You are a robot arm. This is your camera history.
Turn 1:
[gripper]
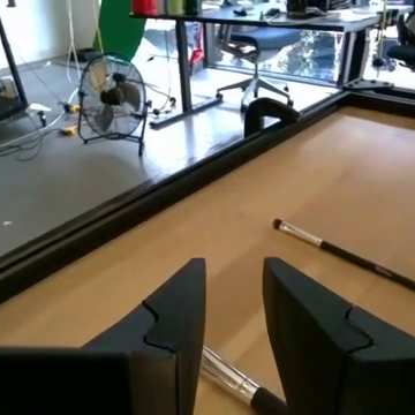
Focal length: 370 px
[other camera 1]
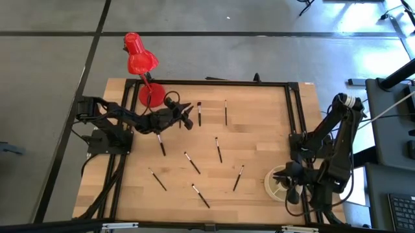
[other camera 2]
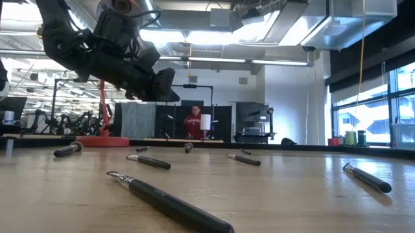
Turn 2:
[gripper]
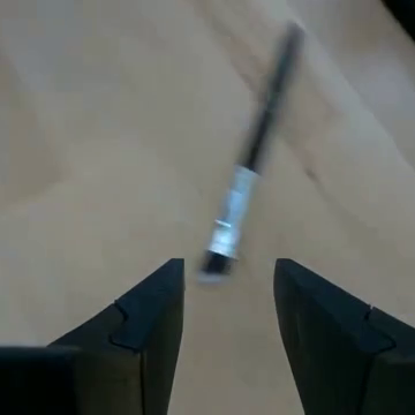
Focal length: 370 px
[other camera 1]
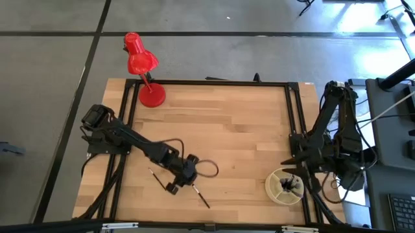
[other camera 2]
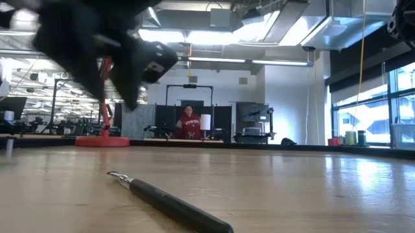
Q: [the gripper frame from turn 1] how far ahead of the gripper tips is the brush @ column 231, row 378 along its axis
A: 72 mm
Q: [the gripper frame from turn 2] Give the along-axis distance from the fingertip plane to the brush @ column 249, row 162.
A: 81 mm
